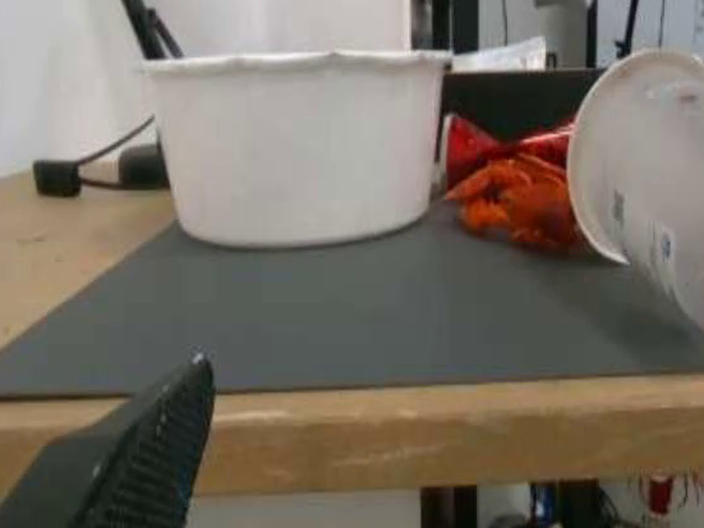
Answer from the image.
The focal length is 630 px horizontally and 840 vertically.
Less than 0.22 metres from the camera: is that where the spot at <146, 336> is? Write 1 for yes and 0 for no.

0

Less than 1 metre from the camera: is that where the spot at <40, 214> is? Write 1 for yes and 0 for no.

1

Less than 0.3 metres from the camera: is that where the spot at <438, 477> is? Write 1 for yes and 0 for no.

1

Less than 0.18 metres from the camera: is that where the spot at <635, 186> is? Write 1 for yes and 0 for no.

0

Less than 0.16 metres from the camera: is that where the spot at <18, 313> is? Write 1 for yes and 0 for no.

0

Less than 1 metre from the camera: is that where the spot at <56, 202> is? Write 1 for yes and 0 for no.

1

